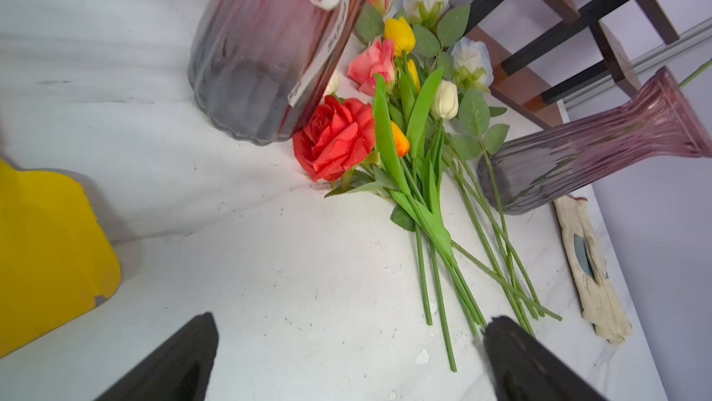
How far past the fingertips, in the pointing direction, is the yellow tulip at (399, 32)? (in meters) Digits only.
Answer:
0.316
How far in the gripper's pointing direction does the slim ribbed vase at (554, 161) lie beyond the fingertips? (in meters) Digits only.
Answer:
0.256
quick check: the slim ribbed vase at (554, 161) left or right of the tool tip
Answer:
right
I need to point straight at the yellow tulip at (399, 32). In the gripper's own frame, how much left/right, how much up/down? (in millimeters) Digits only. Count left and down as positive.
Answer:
(-54, -76)
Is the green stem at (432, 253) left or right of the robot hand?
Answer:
right
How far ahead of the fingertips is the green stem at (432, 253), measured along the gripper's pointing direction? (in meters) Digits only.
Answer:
0.178
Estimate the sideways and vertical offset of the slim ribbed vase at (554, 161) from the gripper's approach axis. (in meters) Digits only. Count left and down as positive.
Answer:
(-0.250, 0.058)
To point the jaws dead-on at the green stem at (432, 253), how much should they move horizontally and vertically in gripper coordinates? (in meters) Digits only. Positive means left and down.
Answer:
(-0.086, 0.127)
